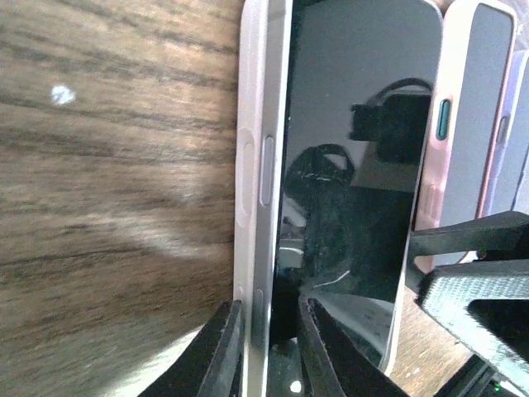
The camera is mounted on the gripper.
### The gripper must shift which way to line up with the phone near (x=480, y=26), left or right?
Right

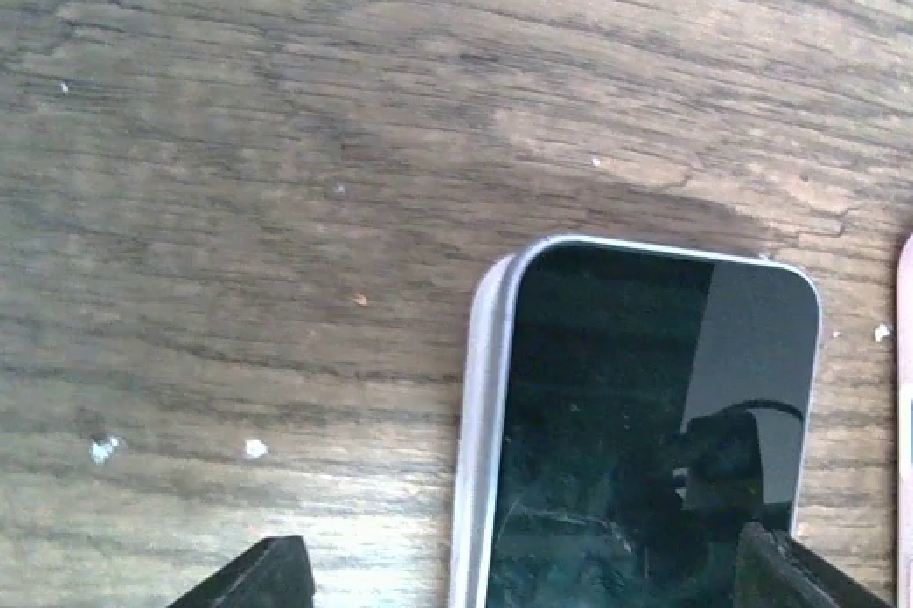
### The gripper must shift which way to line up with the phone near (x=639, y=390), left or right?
Right

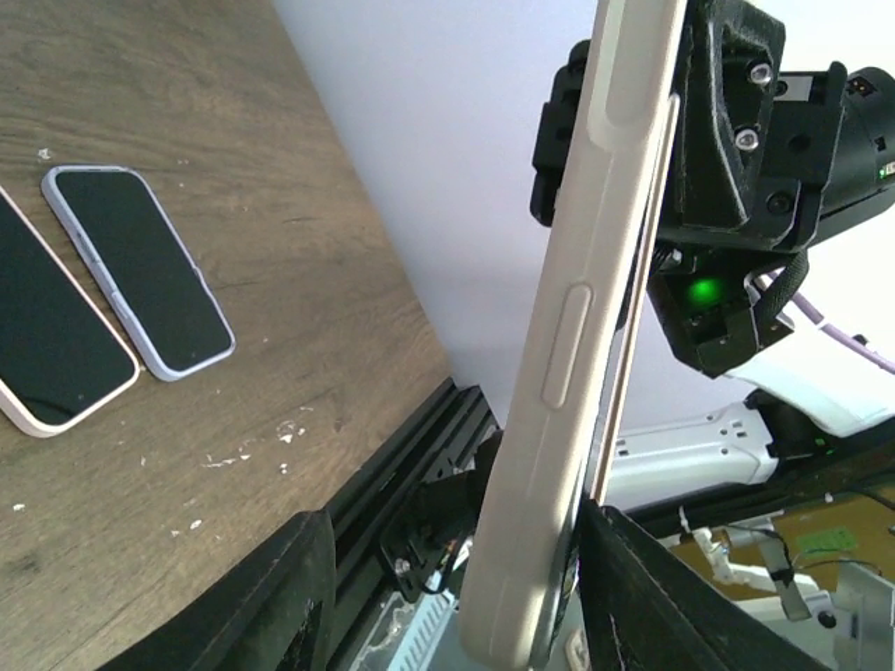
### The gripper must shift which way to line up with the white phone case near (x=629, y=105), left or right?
Right

